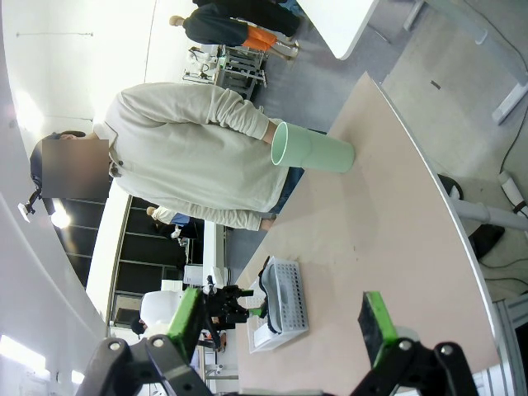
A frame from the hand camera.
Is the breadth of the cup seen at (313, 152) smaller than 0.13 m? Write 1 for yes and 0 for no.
1
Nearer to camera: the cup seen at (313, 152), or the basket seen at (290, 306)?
the cup
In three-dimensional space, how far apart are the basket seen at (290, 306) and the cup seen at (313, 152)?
37.7 cm
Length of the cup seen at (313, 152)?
17.2 cm
